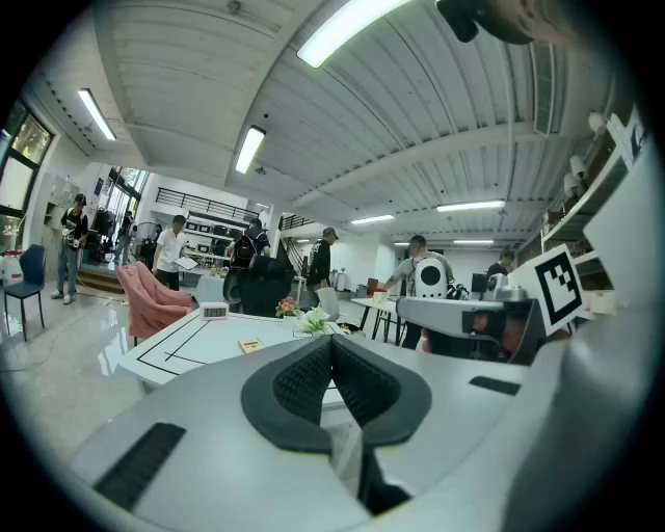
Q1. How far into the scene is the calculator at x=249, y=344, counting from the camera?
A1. It's 0.485 m away.

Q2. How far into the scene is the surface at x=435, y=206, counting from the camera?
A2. It's 3.267 m away.

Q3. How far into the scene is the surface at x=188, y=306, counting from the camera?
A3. It's 1.337 m away.

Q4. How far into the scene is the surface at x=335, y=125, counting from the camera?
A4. It's 1.656 m away.

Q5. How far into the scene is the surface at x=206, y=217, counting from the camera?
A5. It's 2.752 m away.

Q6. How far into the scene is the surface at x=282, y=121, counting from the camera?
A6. It's 1.605 m away.

